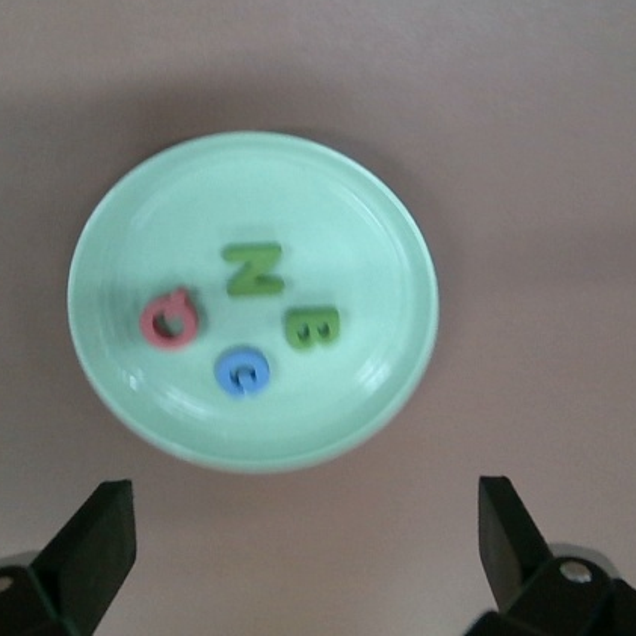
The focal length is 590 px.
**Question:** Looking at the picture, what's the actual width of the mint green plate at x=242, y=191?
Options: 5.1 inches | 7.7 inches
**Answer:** 7.7 inches

